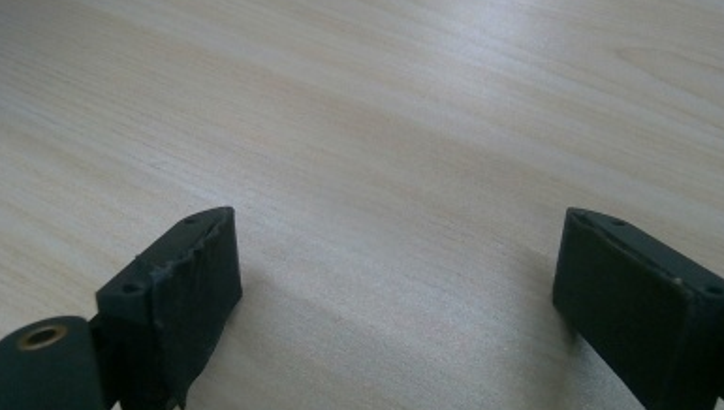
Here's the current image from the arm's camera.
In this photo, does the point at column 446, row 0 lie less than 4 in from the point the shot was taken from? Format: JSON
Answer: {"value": false}
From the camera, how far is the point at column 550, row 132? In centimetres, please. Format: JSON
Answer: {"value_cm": 13}
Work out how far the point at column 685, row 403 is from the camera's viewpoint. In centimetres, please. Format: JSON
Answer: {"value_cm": 6}
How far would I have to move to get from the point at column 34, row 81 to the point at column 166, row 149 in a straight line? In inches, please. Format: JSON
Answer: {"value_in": 2}
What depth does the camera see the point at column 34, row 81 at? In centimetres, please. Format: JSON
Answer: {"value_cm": 13}
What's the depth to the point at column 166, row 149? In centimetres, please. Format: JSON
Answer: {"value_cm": 12}
